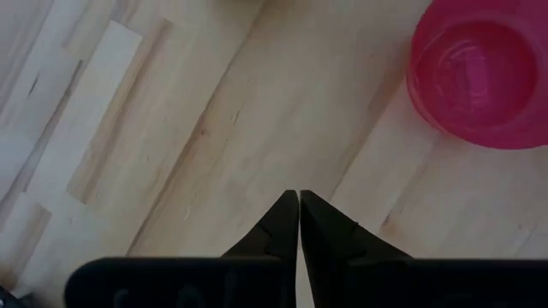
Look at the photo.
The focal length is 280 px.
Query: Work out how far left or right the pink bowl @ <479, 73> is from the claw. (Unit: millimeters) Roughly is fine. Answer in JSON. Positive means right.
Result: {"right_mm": 152}
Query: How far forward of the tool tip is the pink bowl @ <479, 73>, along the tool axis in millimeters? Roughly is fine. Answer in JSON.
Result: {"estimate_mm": 133}
